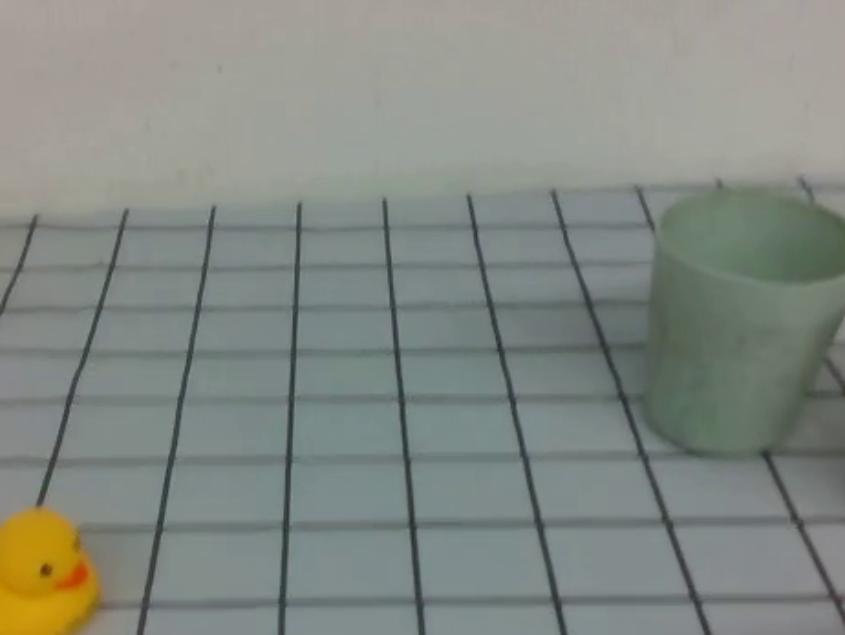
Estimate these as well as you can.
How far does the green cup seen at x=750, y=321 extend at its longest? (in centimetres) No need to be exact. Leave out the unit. 10
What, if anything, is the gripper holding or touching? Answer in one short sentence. No gripper can be clearly seen in the photo, so nothing is seen being held or touched.
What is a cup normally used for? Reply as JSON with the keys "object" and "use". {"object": "cup", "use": "holding drinks"}
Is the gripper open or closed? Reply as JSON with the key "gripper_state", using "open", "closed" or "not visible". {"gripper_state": "not visible"}
